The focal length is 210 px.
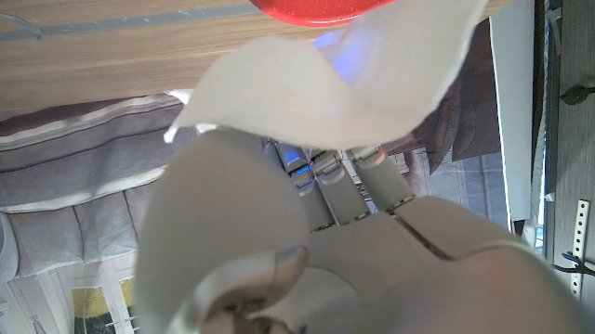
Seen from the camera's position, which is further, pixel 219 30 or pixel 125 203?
pixel 125 203

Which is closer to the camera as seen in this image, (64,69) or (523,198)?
(64,69)

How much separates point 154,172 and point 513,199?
2.047m

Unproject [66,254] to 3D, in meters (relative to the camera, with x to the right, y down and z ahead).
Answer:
(-0.631, 0.207, 0.574)

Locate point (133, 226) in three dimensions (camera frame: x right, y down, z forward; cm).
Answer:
(-40.9, 12.5, 52.6)

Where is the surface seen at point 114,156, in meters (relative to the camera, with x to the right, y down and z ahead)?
(-0.450, -0.040, 0.519)

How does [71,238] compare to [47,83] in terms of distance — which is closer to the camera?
[47,83]

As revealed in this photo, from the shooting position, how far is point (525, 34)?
124.5 centimetres

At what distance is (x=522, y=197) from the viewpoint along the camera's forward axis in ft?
4.563

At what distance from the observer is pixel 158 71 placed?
398mm

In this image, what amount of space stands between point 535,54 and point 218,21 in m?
1.889

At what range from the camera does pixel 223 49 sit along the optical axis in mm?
351

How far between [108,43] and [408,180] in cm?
69.6

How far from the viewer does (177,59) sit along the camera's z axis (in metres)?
0.364

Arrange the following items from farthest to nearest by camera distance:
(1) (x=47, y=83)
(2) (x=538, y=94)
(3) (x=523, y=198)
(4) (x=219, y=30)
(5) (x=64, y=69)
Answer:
(3) (x=523, y=198) > (2) (x=538, y=94) > (1) (x=47, y=83) > (5) (x=64, y=69) > (4) (x=219, y=30)

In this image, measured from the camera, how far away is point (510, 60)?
4.151ft

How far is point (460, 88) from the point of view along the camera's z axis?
22.57 inches

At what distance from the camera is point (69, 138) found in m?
0.536

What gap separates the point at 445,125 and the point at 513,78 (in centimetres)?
121.7

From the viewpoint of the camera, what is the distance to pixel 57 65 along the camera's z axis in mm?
326

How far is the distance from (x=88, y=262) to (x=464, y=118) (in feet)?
3.555

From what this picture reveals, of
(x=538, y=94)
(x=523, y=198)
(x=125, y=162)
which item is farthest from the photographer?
(x=523, y=198)

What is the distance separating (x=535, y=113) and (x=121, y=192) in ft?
6.949
